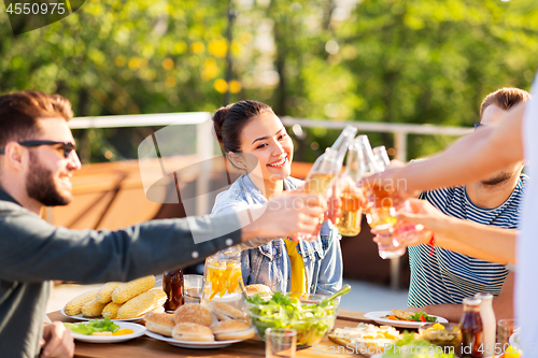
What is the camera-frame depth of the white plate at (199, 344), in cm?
183.4
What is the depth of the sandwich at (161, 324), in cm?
191.1
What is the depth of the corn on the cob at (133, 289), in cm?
221.3
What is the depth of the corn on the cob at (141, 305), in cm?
218.6
